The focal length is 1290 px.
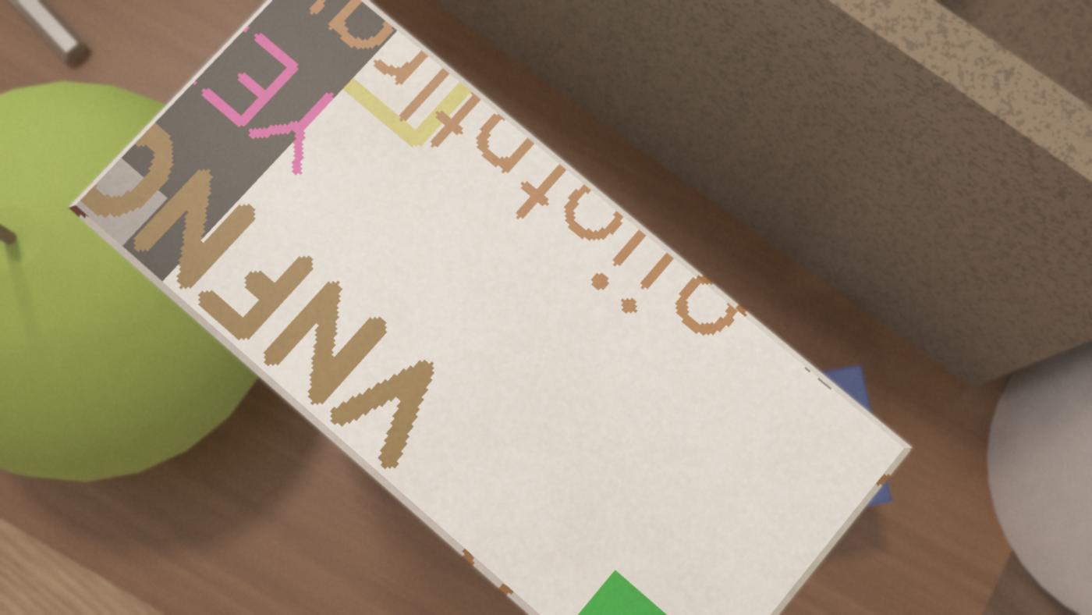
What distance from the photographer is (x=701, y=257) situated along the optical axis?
1.030ft

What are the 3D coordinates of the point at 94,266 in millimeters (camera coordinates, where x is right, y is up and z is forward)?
(-83, 7, 237)

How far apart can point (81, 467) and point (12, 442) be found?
1.5cm

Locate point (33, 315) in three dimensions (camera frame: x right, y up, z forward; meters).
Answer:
(-0.093, -0.001, 0.235)

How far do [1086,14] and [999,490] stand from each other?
0.401ft

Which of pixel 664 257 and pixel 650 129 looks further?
pixel 650 129

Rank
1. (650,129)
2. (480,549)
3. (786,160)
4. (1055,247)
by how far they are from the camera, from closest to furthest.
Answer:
(480,549)
(1055,247)
(786,160)
(650,129)

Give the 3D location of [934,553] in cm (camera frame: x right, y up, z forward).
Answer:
(9.0, -5.7, 30.1)

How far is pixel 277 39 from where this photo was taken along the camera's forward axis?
147mm

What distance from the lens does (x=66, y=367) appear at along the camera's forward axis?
23.8cm

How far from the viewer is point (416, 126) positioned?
14.5 centimetres

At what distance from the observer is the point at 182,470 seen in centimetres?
30.4

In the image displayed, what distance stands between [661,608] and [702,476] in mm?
14

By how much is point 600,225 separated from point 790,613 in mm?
181

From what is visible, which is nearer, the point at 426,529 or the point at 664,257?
the point at 664,257

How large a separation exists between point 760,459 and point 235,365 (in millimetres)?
149

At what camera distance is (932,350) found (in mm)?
303

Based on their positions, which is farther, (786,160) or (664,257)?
(786,160)

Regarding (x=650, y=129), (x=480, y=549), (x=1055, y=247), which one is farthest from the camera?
(x=650, y=129)

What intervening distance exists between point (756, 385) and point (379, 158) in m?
0.049

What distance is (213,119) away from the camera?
14.5cm

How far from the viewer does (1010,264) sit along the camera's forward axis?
0.236 metres

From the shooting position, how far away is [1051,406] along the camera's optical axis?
10.65 inches
